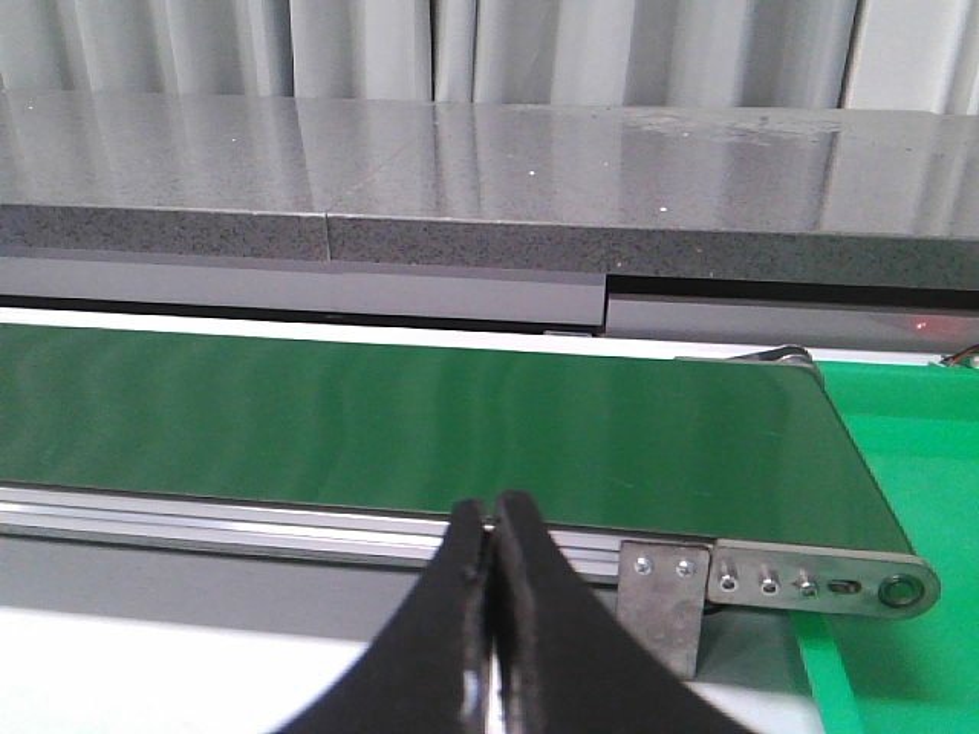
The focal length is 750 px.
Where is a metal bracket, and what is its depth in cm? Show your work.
Location: (661, 574)
Edges: (619, 602), (701, 613)
Apparent span = sqrt((701 - 619)**2 + (613 - 602)**2) = 83 px
Real span ~ 3.2 cm
Distance from the camera = focal length * real span / apparent span = 750 * 3.2 / 83 = 28.9 cm
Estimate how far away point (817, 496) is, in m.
0.32
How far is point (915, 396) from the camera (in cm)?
49.6
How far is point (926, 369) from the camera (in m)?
0.50
